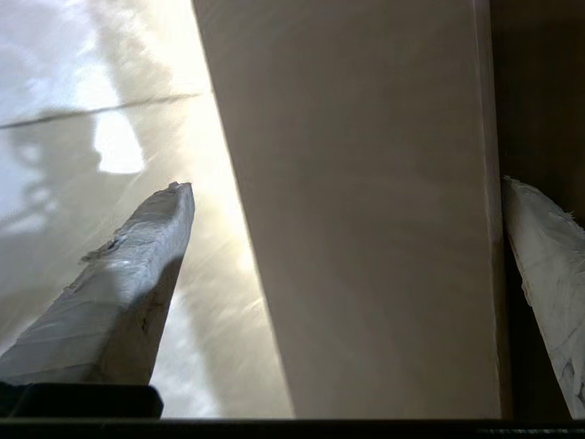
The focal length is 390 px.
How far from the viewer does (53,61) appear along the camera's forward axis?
0.319 meters

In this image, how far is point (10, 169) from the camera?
327 millimetres

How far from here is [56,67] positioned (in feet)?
1.052

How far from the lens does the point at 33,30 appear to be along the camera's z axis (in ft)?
1.022

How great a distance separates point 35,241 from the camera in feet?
1.129

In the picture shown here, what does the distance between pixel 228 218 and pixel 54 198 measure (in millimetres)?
158

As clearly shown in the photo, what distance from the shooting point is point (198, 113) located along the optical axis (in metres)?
0.363

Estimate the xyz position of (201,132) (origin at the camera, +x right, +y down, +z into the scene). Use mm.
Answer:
(-84, -81, 369)

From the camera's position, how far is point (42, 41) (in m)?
0.314

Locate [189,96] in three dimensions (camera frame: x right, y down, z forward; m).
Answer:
(-0.092, -0.110, 0.355)

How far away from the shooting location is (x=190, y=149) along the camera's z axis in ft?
1.212

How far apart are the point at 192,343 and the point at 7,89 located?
0.941 feet

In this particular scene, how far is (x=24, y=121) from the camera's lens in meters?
0.323

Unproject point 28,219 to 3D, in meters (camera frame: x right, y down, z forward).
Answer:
(-0.222, 0.000, 0.338)
